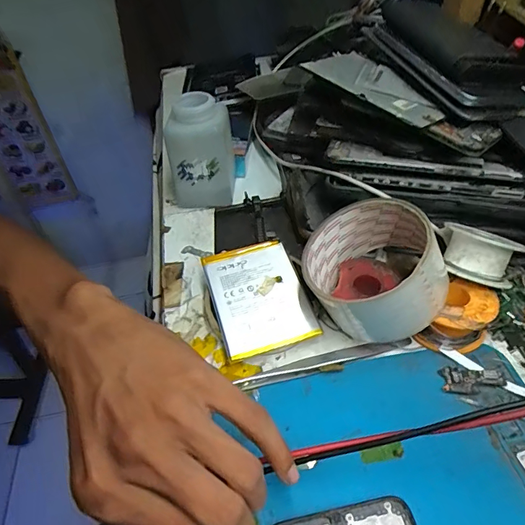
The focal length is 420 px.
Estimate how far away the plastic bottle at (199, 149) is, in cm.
38.0
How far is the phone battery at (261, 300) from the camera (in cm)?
29.4
